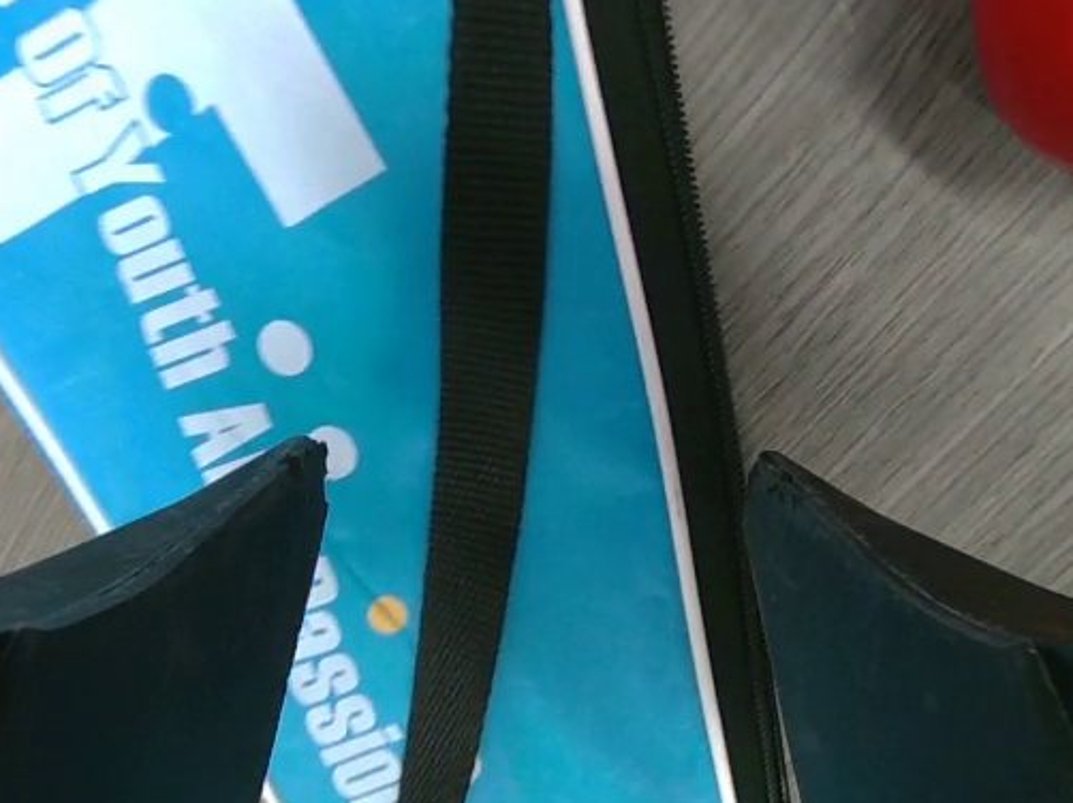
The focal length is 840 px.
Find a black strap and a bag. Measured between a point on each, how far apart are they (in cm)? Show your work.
Black strap: pixel (496, 174), depth ≈ 15.3 cm
Bag: pixel (255, 152), depth ≈ 16.5 cm
Gap across the image ≈ 4.9 cm
Depth gap = 16.5 - 15.3 = 1.2 cm
Total distance = √(gap across the image² + depth gap²) = √(4.9² + 1.2²) = 5.0 cm
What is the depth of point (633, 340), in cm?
15.5
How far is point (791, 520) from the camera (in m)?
0.122
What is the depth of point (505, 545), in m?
0.172
